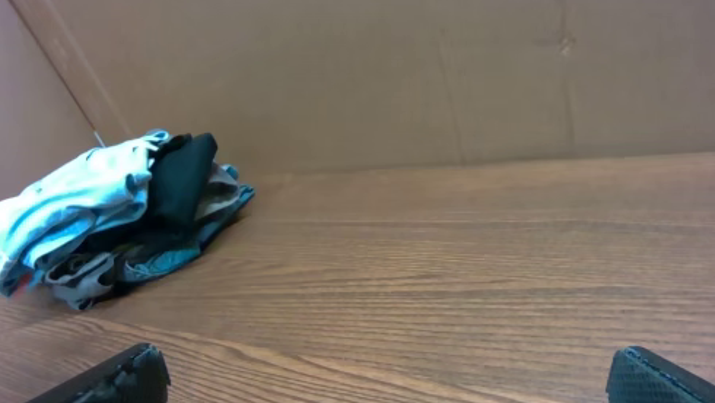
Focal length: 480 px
Query: Say whether point column 695, row 0 sits closer to the lens than the brown cardboard wall @ column 509, row 37 does.
Result: Yes
Query: Say which is nearer to the lens: point column 244, row 43 or point column 454, row 203.
Result: Point column 454, row 203
Query: What's the z-distance of point column 600, row 365 from the camera in millimeters? A rough figure will do. Say it as you would aloud.
Result: Three hundred two millimetres
Query: Check if point column 38, row 340 is closer to camera than point column 101, row 158.
Result: Yes
